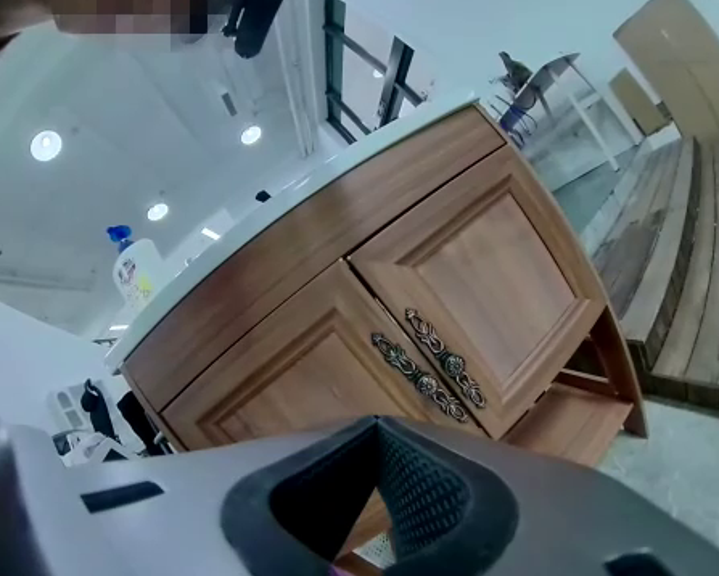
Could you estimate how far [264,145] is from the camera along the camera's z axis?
5.463 metres

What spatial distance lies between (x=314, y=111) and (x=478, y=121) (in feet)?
21.231

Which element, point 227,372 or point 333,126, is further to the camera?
point 333,126

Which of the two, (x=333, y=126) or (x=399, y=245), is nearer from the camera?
(x=399, y=245)

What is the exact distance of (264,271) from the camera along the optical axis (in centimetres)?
23.8

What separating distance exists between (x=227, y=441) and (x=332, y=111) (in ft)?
22.084

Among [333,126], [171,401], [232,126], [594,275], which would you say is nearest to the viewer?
[171,401]

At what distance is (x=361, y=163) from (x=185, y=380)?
301 millimetres

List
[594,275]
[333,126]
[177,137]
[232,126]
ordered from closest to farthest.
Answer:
[594,275], [177,137], [232,126], [333,126]

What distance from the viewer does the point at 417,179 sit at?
258 millimetres

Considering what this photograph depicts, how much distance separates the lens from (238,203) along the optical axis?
5.939 meters

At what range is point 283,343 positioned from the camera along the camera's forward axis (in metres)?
0.233

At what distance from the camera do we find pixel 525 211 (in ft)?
0.875

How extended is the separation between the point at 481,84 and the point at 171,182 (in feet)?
18.689

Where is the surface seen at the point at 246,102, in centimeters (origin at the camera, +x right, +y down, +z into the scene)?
(-229.6, -370.3, 403.1)

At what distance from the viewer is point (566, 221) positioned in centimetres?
26.3

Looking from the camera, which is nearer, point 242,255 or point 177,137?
point 242,255

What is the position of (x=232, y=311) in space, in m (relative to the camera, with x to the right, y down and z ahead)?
(-0.128, 0.022, 0.232)

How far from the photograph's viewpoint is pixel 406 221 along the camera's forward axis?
0.250 meters

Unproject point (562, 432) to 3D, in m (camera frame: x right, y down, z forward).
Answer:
(0.424, 0.304, 0.362)

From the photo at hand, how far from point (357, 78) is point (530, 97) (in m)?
3.814

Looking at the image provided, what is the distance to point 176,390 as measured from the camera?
21.9cm

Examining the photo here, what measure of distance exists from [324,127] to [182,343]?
7.036 m
